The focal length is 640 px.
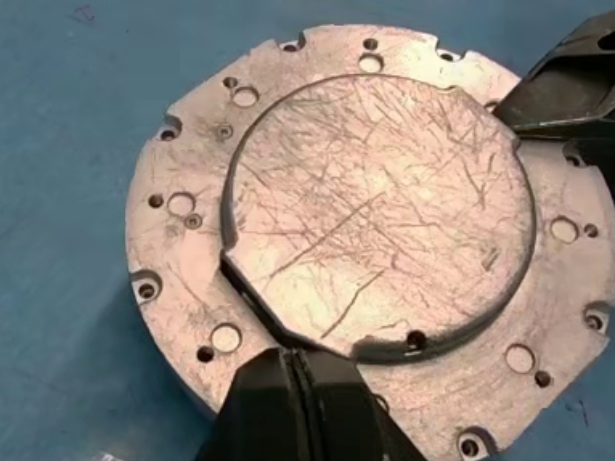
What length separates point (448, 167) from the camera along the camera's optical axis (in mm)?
124

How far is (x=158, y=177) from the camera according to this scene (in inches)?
4.75

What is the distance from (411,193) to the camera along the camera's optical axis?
0.394 ft

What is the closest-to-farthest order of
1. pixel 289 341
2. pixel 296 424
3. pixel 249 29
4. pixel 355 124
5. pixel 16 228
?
1. pixel 296 424
2. pixel 289 341
3. pixel 355 124
4. pixel 16 228
5. pixel 249 29

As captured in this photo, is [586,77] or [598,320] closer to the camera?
[598,320]

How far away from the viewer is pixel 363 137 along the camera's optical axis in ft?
0.411

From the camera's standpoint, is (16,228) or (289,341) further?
(16,228)

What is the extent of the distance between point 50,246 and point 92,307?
0.068 ft

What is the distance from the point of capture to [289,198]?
4.60 inches

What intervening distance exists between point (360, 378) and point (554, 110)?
3.08 inches

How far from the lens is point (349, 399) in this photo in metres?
0.078

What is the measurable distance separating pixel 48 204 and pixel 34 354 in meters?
0.043

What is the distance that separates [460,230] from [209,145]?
5.0 cm

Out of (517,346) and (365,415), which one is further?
(517,346)

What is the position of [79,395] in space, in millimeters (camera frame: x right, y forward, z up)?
(-49, 129, -36)

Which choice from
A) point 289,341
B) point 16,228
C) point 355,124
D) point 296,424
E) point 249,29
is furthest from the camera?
point 249,29

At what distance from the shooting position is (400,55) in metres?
0.139

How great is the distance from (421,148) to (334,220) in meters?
0.024

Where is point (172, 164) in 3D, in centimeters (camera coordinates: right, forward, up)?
(-2.6, 12.2, 1.3)

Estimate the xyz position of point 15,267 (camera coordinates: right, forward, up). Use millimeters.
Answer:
(-70, 145, -9)

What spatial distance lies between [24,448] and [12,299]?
36 millimetres

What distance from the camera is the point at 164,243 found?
0.114 meters

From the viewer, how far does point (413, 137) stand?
127 mm
